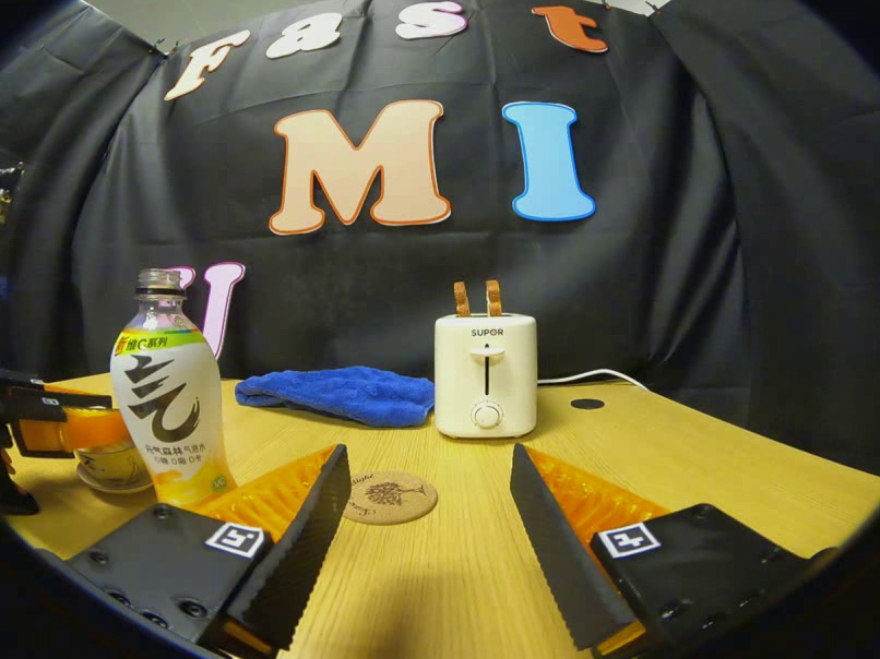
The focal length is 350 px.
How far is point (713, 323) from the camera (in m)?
0.62
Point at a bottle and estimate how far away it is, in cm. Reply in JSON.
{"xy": [167, 391], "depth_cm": 14.0}
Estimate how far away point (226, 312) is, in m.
0.72
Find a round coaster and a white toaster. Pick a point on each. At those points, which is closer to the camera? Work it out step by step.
Round coaster: pixel (390, 494), depth ~ 28.4 cm
White toaster: pixel (483, 344), depth ~ 42.3 cm
Comparison: 28.4 < 42.3
Answer: round coaster
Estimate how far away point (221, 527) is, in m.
0.07
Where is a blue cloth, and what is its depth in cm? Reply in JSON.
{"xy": [371, 396], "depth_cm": 50.9}
